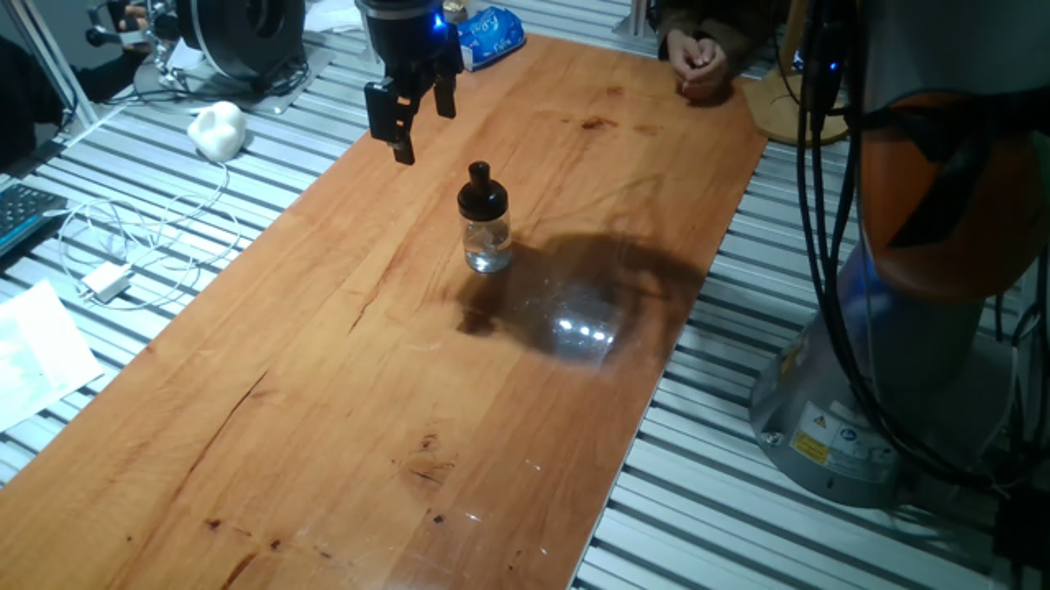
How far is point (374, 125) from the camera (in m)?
0.755
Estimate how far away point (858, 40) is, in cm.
50.0
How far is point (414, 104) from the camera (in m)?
0.763
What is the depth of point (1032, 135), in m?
0.454
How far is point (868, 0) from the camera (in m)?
0.480
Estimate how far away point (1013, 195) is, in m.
0.464
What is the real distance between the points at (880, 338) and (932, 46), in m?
0.281
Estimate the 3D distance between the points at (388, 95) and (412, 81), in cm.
4.4
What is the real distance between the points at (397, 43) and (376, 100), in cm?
5.8
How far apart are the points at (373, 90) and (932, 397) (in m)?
0.579
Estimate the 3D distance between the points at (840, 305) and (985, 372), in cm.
13.3
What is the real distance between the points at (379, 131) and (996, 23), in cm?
52.9
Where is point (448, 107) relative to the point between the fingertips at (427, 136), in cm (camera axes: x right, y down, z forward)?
2.2, -3.6, 1.3
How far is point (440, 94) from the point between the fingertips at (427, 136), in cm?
5.1
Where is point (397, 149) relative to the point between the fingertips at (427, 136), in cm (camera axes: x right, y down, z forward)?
-2.4, 2.4, -5.0
